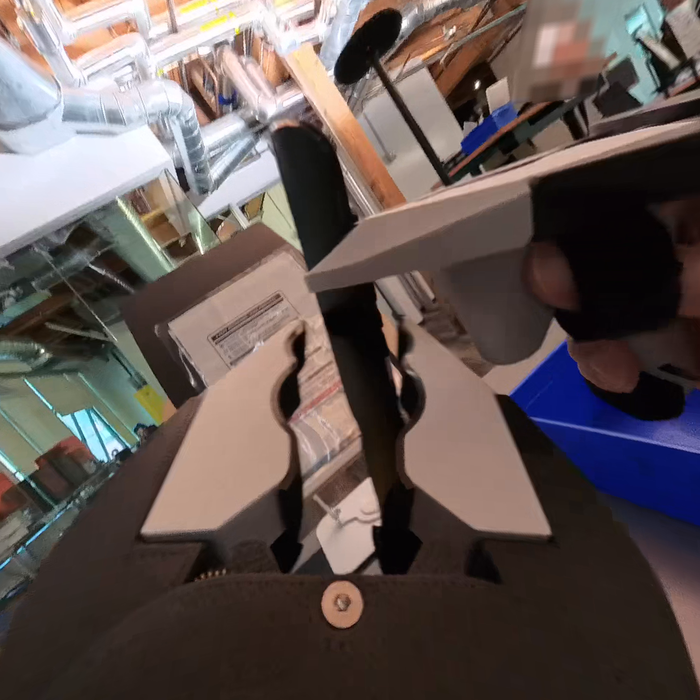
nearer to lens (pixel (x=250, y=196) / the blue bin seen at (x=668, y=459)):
the blue bin seen at (x=668, y=459)
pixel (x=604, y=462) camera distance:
1.1 feet
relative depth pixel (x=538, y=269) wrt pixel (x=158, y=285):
-1.7 feet
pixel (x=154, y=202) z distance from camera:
12.7 feet
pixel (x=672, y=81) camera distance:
9.9 feet
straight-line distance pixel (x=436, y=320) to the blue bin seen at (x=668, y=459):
13.9 feet
